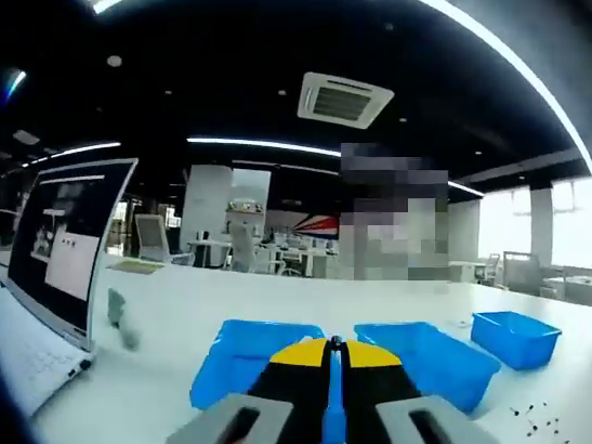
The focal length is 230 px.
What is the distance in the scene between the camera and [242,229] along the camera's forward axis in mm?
2164

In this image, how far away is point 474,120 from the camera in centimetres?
206.6

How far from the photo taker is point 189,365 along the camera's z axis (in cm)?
21.7

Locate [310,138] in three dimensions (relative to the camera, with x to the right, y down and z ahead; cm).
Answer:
(20.1, -138.7, 358.4)

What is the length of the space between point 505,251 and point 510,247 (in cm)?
304.9

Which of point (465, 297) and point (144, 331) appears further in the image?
point (465, 297)

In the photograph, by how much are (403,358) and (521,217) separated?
17.383ft

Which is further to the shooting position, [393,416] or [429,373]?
[429,373]

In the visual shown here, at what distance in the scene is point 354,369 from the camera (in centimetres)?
7.4

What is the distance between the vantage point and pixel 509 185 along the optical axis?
3.302 m

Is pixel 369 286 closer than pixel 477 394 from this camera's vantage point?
No

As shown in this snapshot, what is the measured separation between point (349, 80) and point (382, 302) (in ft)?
6.966

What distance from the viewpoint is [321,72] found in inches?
78.40

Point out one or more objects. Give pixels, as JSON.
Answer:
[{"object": "open laptop", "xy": [64, 238]}]

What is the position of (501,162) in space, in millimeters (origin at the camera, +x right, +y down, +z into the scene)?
(3687, -1203, 2797)

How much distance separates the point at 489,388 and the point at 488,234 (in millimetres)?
5522

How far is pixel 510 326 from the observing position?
26.8cm

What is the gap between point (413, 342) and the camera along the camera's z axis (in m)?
0.279
